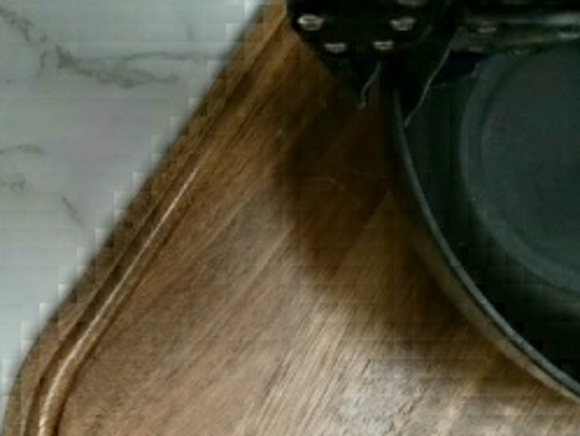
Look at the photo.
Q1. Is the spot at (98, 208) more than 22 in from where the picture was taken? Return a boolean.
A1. False

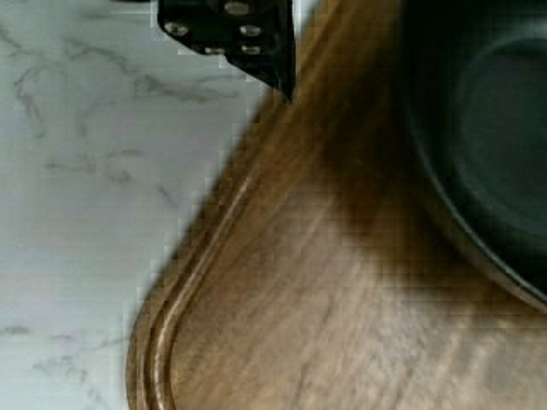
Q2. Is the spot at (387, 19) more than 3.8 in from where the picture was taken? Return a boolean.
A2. True

